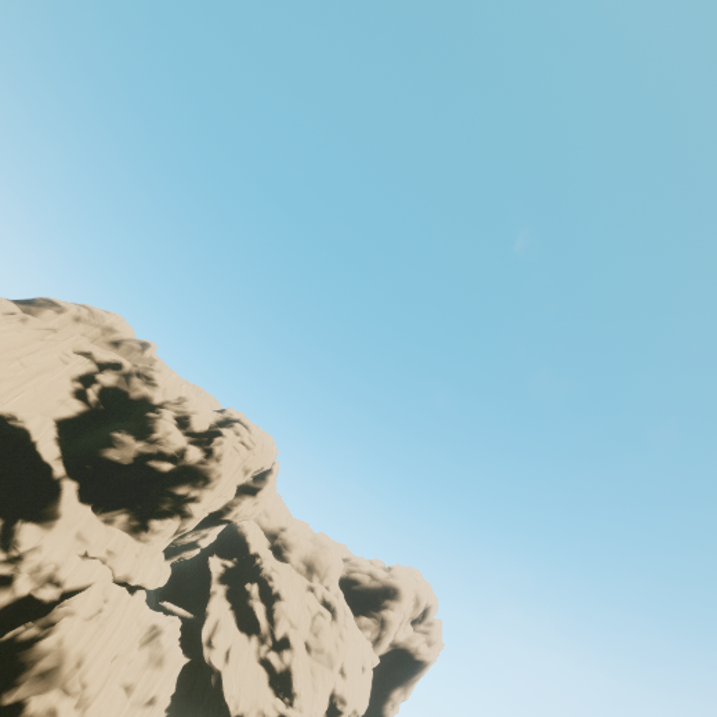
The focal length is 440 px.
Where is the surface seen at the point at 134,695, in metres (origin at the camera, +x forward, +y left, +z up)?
(37.87, 18.68, -28.53)

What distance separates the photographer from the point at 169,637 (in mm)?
43952

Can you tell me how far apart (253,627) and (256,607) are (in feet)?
7.62

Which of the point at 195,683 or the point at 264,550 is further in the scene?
the point at 264,550

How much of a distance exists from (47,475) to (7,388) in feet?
30.0

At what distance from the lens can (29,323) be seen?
1940 inches

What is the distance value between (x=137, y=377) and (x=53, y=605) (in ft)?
81.9

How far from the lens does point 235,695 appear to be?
4426 cm

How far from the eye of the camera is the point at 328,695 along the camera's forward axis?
53.0 metres

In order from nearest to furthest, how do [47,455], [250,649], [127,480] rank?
1. [47,455]
2. [127,480]
3. [250,649]

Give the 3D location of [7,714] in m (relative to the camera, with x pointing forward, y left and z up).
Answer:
(30.15, 23.00, -23.62)

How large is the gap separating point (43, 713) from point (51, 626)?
5666mm

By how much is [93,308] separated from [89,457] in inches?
930

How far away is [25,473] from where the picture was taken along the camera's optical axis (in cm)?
3868

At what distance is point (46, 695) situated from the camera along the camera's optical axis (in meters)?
31.2

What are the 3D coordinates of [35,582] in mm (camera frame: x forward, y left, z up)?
(32952, 23081, -16204)

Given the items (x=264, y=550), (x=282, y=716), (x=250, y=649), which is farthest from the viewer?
(x=264, y=550)

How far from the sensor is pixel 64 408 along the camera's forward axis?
149 feet

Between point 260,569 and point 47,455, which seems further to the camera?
point 260,569

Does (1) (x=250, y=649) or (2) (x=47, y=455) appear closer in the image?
(2) (x=47, y=455)

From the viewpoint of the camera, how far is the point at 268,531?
73279 mm

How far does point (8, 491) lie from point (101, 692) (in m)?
17.2

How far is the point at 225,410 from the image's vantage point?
5789 centimetres
